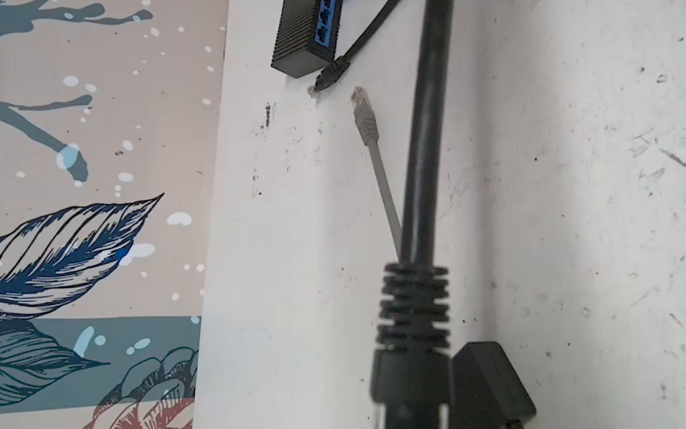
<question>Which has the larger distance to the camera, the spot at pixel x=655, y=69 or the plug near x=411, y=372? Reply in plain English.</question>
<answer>Ranking the spot at pixel x=655, y=69 and the plug near x=411, y=372 by depth, the farther comes out as the spot at pixel x=655, y=69.</answer>
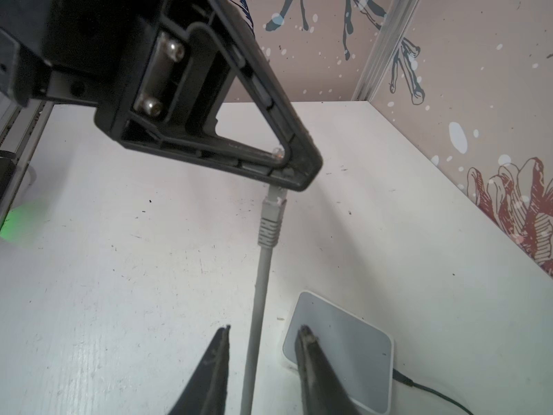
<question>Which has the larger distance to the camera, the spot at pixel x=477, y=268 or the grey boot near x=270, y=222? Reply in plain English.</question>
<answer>Ranking the spot at pixel x=477, y=268 and the grey boot near x=270, y=222 by depth, the farther comes out as the spot at pixel x=477, y=268.</answer>
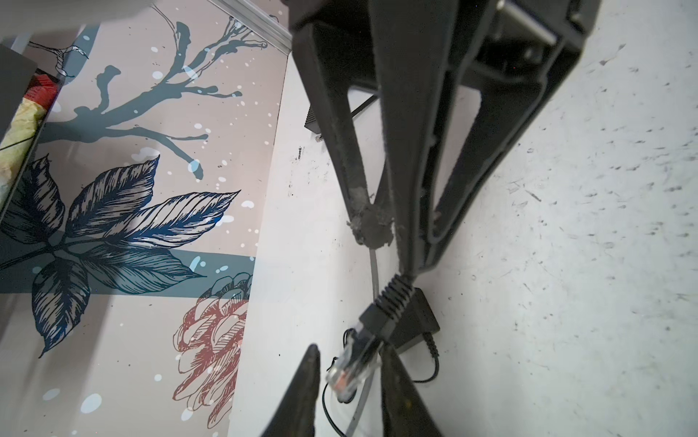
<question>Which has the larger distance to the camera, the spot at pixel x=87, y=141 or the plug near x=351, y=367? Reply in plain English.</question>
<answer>Ranking the spot at pixel x=87, y=141 and the plug near x=351, y=367 by depth, the farther comes out as the spot at pixel x=87, y=141.</answer>
